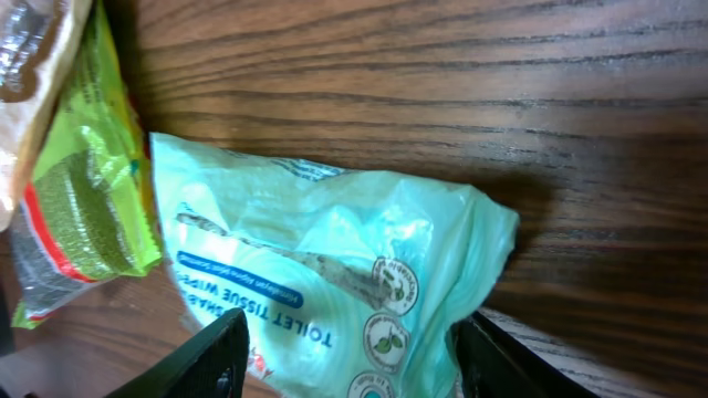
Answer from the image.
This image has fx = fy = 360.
Input: If you swept your gaze across the photo from one side edge to the other, which edge, right or left, should you start from to reach the green packet located at (82, 238) as late as possible?
Output: right
Input: Where would you grab the green packet located at (82, 238), its left or right side, to pull it in toward the middle of the image?
Output: right
